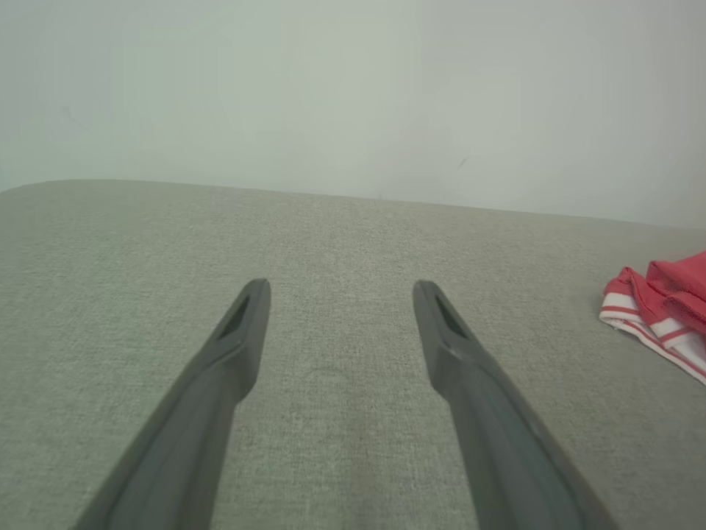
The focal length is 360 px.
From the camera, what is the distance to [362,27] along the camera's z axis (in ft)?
1.52

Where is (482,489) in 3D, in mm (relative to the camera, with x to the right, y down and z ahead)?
(24, 41, 63)

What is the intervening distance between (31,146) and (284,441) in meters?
0.62

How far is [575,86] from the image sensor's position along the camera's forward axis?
52.2 centimetres

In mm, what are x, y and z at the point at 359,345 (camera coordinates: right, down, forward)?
(3, 45, 199)

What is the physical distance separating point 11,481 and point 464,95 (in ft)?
1.94

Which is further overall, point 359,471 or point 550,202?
point 550,202

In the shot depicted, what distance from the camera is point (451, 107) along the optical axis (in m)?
0.52

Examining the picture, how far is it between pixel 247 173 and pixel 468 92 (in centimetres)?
34.3

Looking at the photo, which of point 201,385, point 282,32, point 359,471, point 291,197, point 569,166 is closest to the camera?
point 201,385

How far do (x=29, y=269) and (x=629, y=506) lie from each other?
1.199 feet

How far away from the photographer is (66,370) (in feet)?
0.54

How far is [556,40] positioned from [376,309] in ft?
1.62

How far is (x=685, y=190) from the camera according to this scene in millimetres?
622

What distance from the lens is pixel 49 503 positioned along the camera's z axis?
11.9cm

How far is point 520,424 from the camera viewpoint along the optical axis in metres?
0.06

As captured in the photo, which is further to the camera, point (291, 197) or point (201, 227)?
point (291, 197)

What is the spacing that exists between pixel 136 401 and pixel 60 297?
103 mm

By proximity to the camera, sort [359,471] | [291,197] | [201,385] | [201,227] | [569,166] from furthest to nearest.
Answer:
[569,166] > [291,197] > [201,227] > [359,471] > [201,385]

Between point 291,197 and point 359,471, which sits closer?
point 359,471

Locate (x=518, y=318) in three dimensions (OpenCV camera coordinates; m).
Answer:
(0.108, 0.035, 0.236)

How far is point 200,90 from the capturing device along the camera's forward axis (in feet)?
1.58

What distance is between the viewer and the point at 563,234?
36.4 centimetres
